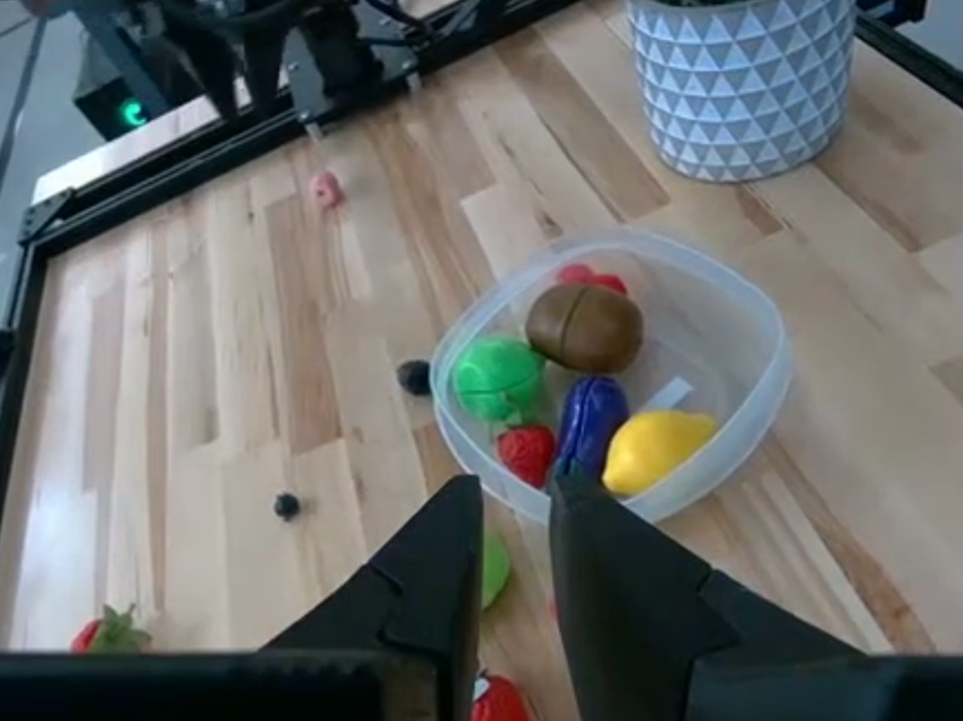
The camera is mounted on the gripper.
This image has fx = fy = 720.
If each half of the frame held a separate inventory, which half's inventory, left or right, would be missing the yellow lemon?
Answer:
left
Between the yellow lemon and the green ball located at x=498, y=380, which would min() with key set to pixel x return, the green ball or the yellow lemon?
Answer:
the green ball
